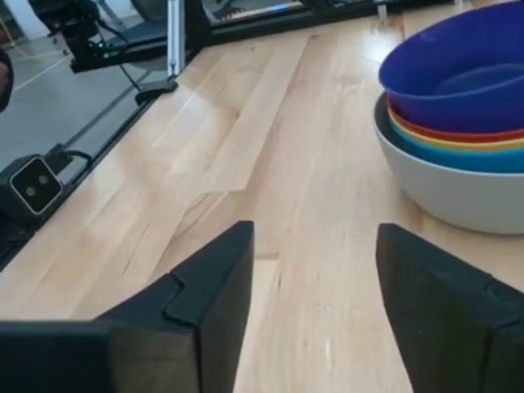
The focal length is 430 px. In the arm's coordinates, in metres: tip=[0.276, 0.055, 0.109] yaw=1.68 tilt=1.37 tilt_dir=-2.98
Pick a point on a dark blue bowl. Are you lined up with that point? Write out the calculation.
Dark blue bowl: at (484, 63)
Going straight down, the gripper lands: below the picture
Offset right in the picture ≈ 0.122 m
Offset up in the picture ≈ 0.215 m
Picture right, in the arm's axes = (cos(yaw), sin(yaw)) = (cos(1.68), sin(1.68)) = (-0.109, 0.994)
Picture up, in the arm's axes = (-sin(yaw), cos(yaw)) = (-0.994, -0.109)
Move = offset right · picture right + offset up · picture up = 0.122 · (-0.109, 0.994) + 0.215 · (-0.994, -0.109) = (-0.227, 0.098) m
Target = tip + move = (0.276, 0.055) + (-0.227, 0.098) = (0.049, 0.153) m
Distance to move = √((-0.227)² + 0.098²) = 0.247 m
Lined up (within 0.02 m)? 0.247 ≥ 0.02, so no
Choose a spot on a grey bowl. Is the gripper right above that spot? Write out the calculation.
Grey bowl: at (523, 181)
Going straight down, the gripper lands: below the picture
Offset right in the picture ≈ 0.097 m
Offset up in the picture ≈ 0.098 m
Picture right, in the arm's axes = (cos(yaw), sin(yaw)) = (cos(1.68), sin(1.68)) = (-0.109, 0.994)
Picture up, in the arm's axes = (-sin(yaw), cos(yaw)) = (-0.994, -0.109)
Move = offset right · picture right + offset up · picture up = 0.097 · (-0.109, 0.994) + 0.098 · (-0.994, -0.109) = (-0.108, 0.086) m
Target = tip + move = (0.276, 0.055) + (-0.108, 0.086) = (0.168, 0.141) m
Distance to move = √((-0.108)² + 0.086²) = 0.138 m
Lined up (within 0.02 m)? 0.138 ≥ 0.02, so no
